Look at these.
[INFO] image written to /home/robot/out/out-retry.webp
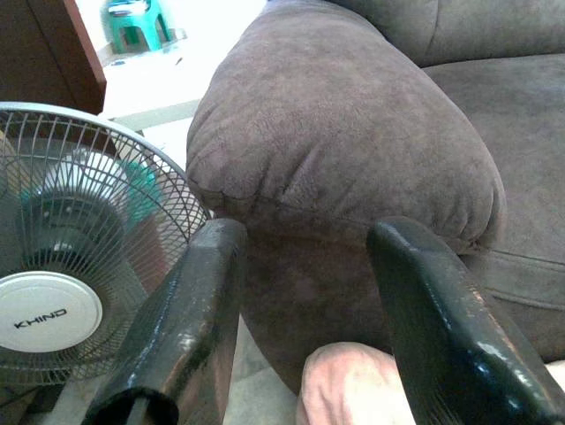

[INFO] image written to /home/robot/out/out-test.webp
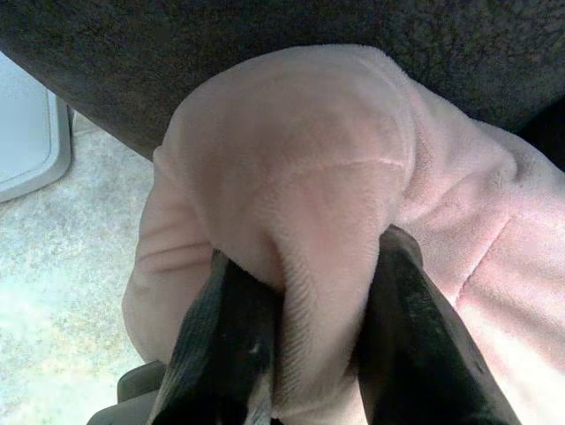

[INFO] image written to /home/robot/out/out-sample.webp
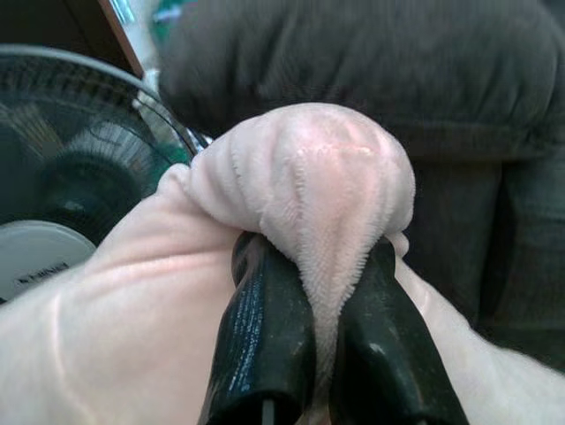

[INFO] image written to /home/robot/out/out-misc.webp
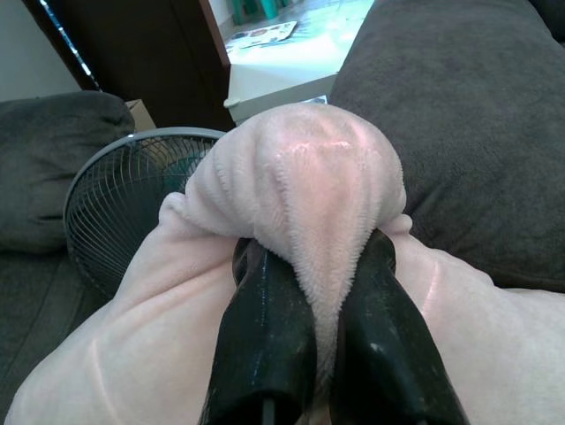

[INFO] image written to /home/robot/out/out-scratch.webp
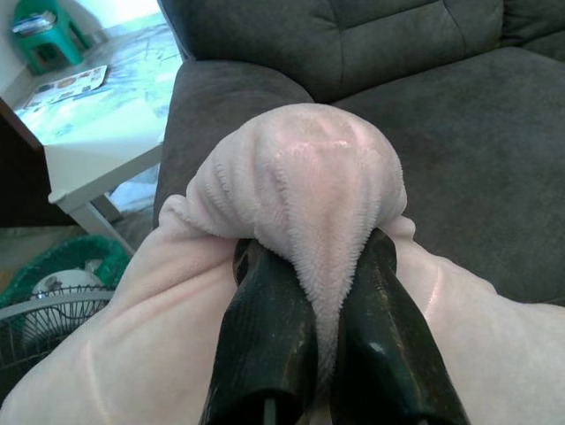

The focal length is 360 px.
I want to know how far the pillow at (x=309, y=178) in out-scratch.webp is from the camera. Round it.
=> 7 centimeters or so.
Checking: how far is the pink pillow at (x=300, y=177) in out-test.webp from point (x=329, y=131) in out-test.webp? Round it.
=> Somewhere around 1 centimeter.
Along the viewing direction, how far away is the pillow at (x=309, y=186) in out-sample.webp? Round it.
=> About 6 centimeters from the camera.
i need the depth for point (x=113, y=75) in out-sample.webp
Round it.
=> Maybe 32 centimeters.
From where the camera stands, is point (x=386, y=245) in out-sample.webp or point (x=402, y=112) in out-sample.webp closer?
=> Point (x=386, y=245) in out-sample.webp.
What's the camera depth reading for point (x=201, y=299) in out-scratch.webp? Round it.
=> I'd say 11 centimeters.
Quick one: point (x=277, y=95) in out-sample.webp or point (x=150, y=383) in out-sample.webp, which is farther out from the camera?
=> Point (x=277, y=95) in out-sample.webp, I'd say.
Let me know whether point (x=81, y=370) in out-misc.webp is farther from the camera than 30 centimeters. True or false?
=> false
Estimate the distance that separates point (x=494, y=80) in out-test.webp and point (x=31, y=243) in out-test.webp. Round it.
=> 39 centimeters or so.
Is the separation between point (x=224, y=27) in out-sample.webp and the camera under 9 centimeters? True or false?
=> false
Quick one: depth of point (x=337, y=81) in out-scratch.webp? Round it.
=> That's 71 centimeters.
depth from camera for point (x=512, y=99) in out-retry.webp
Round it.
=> Estimated at 48 centimeters.
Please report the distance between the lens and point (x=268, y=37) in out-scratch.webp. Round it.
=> I'd say 65 centimeters.
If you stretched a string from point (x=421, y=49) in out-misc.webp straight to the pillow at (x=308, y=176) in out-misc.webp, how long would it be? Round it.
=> ~33 centimeters
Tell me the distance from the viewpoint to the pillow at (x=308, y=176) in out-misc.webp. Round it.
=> The depth is 7 centimeters.
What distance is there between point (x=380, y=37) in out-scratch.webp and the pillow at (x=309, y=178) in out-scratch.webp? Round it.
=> Straight line: 73 centimeters.
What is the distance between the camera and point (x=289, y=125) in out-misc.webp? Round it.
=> Roughly 8 centimeters from the viewpoint.
